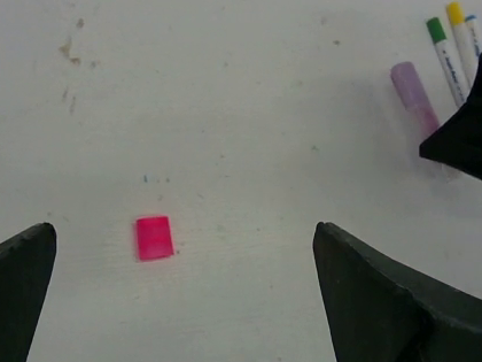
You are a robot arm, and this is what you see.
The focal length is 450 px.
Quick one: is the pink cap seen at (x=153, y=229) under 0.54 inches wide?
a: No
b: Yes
a
